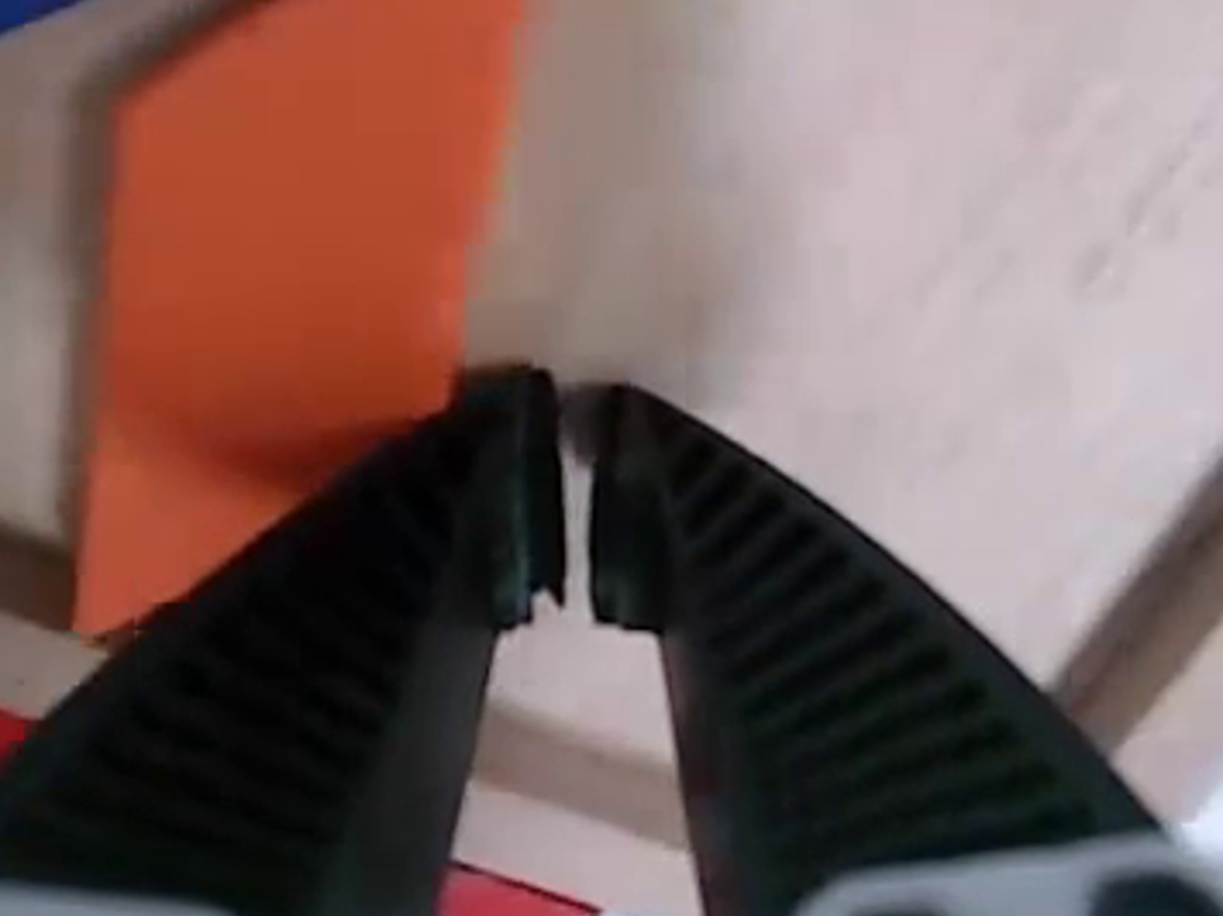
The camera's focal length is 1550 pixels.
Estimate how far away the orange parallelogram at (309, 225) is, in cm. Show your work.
Actual size ~ 2.7 cm
Edges: (104, 184), (469, 257)
Size in pixels = sqrt((469 - 104)**2 + (257 - 184)**2) = 372 px
Distance from the camera = focal length * actual size / size in pixels = 1550 * 2.7 / 372 = 11.2 cm
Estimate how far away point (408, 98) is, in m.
0.111
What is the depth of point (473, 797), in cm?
13.9
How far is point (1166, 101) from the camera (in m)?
0.114
